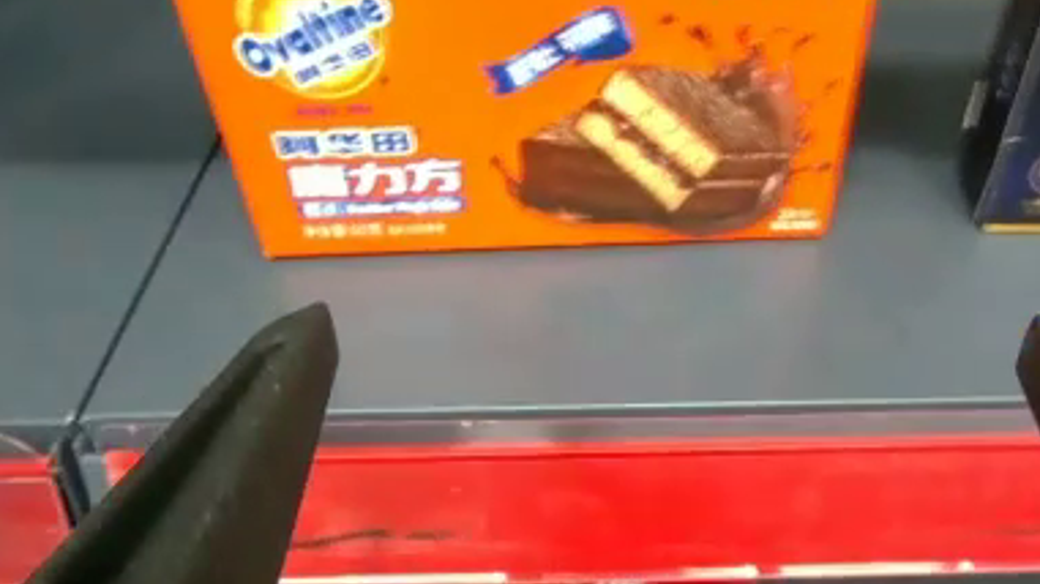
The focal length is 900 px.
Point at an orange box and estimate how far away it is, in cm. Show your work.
Position in the image: (530, 61)
Endpoints: (197, 65), (858, 65)
Apparent size = 858 - 197 = 661 px
Physical size ≈ 17.1 cm
Depth = focal length × physical size / apparent size = 900 × 17.1 / 661 = 23.3 cm
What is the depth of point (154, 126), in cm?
33.0
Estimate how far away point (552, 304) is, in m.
0.26
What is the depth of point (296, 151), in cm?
24.8
